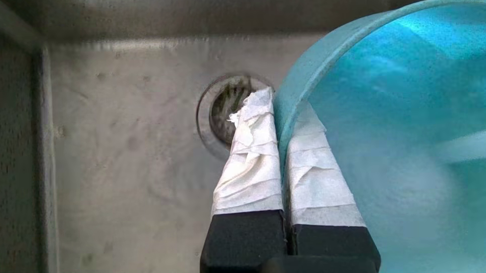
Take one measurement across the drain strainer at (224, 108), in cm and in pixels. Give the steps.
Real size ≈ 10.5 cm
Opposite edges: (204, 144), (245, 73)
Apparent size = √((245 - 204)² + (144 - 73)²) = 82 px
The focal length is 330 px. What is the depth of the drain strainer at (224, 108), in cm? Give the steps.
Depth = focal length × real size / apparent size = 330 × 10.5 / 82 = 42.3 cm
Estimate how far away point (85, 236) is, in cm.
36.6
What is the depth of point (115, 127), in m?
0.386
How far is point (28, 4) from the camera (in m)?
0.294
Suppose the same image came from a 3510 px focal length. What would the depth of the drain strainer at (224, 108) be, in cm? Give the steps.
Depth = focal length × real size / apparent size = 3510 × 10.5 / 82 = 449.5 cm
